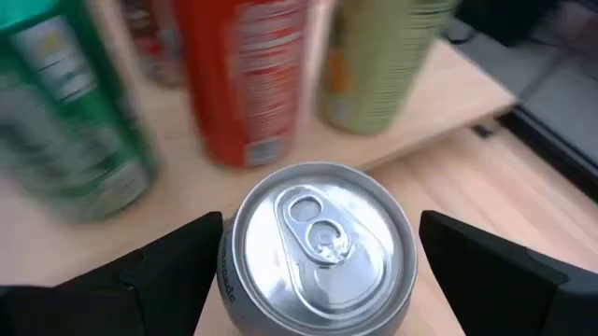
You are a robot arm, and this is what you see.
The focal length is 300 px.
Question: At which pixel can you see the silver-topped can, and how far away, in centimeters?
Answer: column 318, row 247, 9cm

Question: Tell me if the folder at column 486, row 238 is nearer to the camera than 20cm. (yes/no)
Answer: not in frame

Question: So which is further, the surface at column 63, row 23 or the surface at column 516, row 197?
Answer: the surface at column 516, row 197

